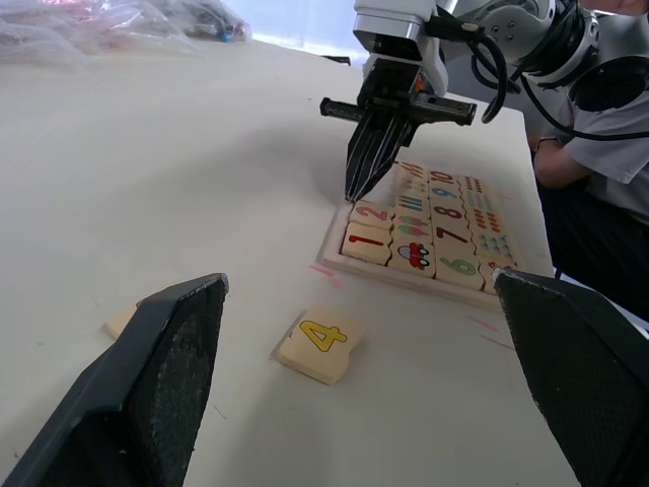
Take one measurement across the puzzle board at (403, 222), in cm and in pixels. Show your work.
True size ≈ 12.3 cm
Edge pixels: (340, 206), (517, 252)
Size in the image = √((517 - 340)² + (252 - 206)²) = 183 px
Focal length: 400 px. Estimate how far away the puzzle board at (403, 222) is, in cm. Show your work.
Depth = focal length · true size / size in the image = 400 · 12.3 / 183 = 26.9 cm
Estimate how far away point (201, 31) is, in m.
0.72
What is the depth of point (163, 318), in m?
0.07
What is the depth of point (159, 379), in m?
0.06
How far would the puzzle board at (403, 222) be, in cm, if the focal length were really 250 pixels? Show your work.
Depth = focal length · true size / size in the image = 250 · 12.3 / 183 = 16.8 cm
